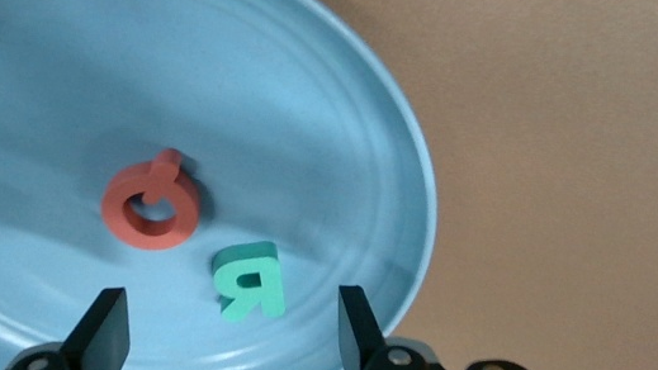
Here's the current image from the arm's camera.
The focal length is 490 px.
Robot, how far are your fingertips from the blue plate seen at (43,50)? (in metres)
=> 0.100 m
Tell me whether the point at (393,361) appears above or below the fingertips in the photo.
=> below
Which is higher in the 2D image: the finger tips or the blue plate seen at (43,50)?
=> the blue plate seen at (43,50)
